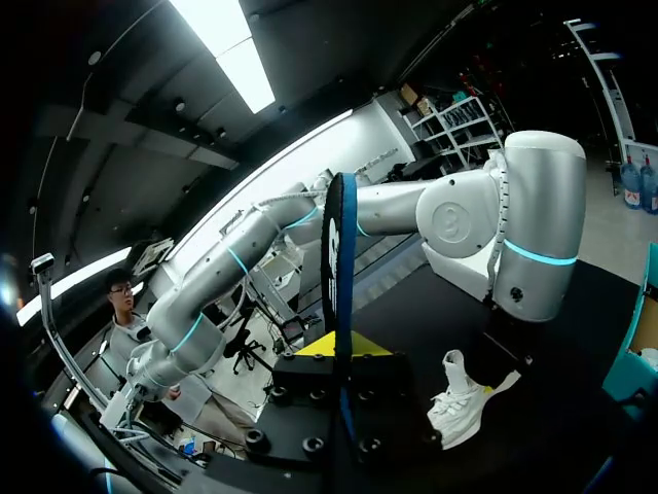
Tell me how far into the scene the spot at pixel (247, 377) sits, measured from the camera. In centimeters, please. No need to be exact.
About 236 cm
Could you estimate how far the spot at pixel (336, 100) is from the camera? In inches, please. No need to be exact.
About 160 in
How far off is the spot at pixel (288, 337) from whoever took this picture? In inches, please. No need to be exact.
About 77 in
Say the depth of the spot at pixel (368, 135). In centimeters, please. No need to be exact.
About 445 cm
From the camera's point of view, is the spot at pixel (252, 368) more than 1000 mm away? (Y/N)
Y
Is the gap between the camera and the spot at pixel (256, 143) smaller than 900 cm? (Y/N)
Y
